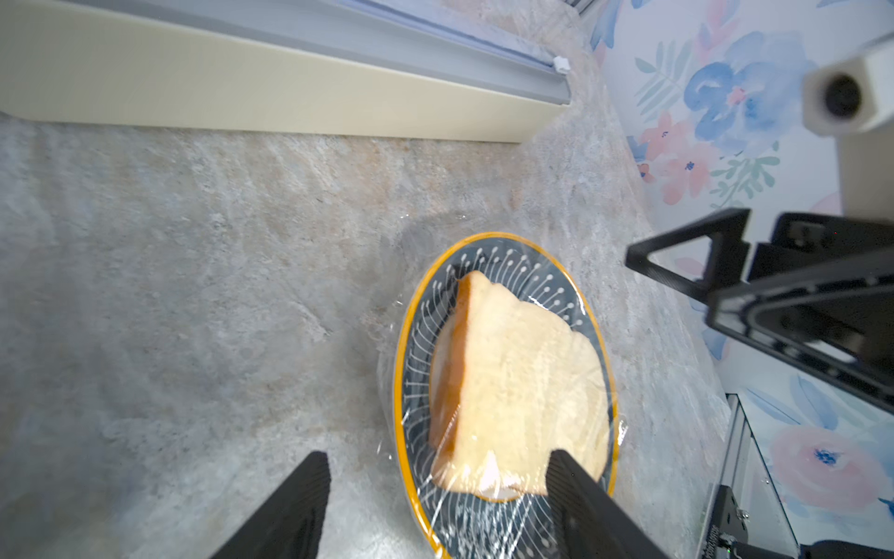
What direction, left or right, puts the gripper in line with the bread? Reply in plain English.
Aligning the TCP with the bread requires a shift to the right.
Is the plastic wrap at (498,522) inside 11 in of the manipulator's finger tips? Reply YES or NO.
YES
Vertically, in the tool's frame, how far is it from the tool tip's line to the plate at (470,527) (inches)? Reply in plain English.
In the gripper frame, the vertical correction needed to align with the plate is 3.6 in down.
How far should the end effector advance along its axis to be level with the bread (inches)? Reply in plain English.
Along where the gripper points, the separation between its tips and the bread is 2.8 in.
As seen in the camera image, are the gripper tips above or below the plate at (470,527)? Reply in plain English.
In the camera image, the gripper tips are above the plate at (470,527).
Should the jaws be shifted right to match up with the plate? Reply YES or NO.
YES
